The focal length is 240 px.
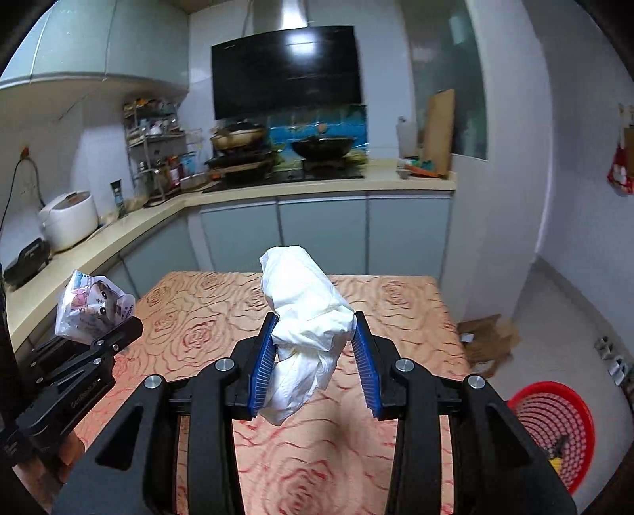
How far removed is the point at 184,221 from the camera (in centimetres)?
99.4

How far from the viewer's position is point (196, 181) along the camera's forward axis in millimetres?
1193

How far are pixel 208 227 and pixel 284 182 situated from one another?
1.306ft

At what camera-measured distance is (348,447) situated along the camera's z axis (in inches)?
7.89

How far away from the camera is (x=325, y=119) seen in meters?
1.269

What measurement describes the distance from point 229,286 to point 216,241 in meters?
0.626

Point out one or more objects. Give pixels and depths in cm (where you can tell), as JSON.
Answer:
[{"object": "crumpled white tissue wad", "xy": [306, 316], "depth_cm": 10.1}, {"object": "rose-patterned table", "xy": [222, 316], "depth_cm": 41.6}, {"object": "kitchen counter", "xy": [119, 234], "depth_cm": 61.5}, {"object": "red plastic basket", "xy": [554, 428]}]

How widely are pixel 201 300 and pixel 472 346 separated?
990mm

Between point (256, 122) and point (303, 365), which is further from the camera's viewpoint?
point (256, 122)

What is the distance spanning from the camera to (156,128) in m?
0.980

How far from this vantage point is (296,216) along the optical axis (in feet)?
3.231

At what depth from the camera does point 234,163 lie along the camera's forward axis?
3.376ft

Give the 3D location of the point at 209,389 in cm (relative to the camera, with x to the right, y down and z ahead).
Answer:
(-3.3, 4.0, 6.3)

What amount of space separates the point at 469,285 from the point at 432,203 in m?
0.374

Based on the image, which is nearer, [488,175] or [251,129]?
[488,175]

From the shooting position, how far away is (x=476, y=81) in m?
0.525

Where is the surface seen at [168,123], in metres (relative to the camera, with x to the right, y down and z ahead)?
(-0.878, -0.818, 1.098)

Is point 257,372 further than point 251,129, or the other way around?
point 251,129
